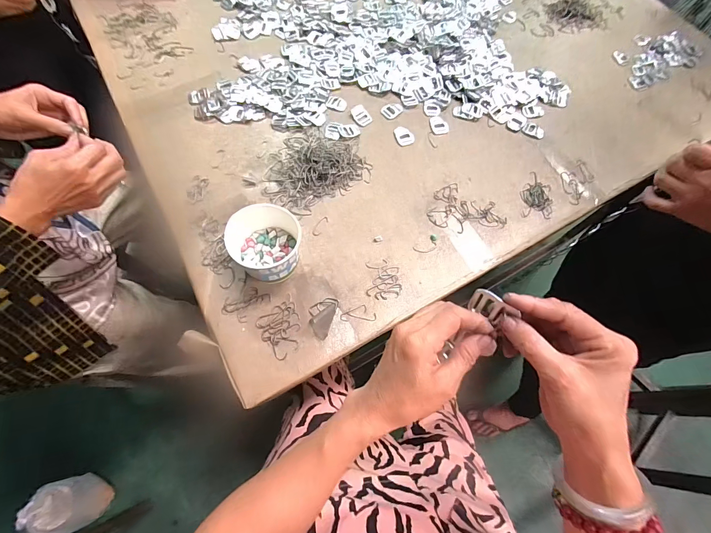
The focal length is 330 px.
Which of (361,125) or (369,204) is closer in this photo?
(369,204)

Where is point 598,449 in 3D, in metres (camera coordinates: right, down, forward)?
(0.169, 0.127, 0.229)

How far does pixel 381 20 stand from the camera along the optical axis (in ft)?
2.320

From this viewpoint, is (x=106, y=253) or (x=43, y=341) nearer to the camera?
(x=43, y=341)

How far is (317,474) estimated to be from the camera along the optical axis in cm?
27.5

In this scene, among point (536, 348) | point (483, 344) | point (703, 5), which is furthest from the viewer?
point (703, 5)

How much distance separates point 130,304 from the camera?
2.037ft

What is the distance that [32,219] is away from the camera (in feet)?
1.323

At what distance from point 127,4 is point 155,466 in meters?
1.235

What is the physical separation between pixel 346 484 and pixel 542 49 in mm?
904

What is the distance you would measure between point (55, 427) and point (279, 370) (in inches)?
41.85

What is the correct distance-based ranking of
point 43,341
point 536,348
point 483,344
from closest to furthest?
1. point 536,348
2. point 483,344
3. point 43,341

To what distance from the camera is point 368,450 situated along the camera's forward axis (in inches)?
19.74

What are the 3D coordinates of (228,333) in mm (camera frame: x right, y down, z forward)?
(-171, 89, 442)

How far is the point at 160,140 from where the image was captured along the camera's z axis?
1.840ft

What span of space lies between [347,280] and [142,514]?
1067 millimetres

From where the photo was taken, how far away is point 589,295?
79.3 cm

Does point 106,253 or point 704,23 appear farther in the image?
point 704,23

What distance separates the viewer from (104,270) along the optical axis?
587 millimetres

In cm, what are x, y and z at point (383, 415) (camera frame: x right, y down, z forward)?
(2.3, 12.1, 26.9)

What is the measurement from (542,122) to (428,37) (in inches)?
11.26

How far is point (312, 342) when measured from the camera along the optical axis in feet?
1.462

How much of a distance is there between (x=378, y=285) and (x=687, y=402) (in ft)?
3.837
